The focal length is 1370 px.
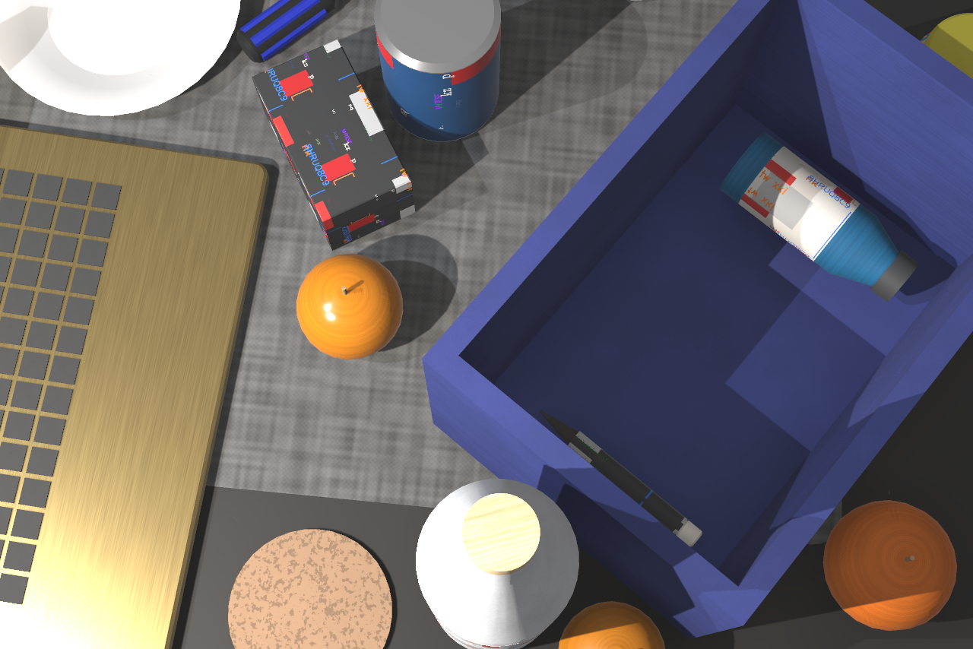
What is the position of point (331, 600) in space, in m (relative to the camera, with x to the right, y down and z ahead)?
(-0.092, 0.163, 0.812)

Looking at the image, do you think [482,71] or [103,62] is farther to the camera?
[103,62]

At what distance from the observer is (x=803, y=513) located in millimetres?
660

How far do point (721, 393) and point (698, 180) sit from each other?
0.459 ft

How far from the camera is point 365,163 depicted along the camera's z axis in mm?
826

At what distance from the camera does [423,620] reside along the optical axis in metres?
0.813

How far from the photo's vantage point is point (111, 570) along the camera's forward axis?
807 mm

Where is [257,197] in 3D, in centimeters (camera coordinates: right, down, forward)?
(-14.5, -8.0, 86.8)

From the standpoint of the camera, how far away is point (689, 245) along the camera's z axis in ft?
2.856

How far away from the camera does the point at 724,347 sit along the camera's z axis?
853 millimetres

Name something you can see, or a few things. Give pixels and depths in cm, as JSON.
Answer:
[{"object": "can", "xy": [439, 64], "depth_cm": 78.6}, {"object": "box", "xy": [335, 144], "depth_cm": 82.9}]

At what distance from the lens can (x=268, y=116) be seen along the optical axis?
2.834 feet

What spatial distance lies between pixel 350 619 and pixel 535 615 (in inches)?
8.74

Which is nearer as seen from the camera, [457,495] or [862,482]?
[457,495]

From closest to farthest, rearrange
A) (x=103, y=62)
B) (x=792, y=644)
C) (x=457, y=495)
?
1. (x=457, y=495)
2. (x=792, y=644)
3. (x=103, y=62)

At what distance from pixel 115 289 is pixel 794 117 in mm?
435

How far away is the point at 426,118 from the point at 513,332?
6.42 inches

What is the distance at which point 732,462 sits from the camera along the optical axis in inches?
32.86
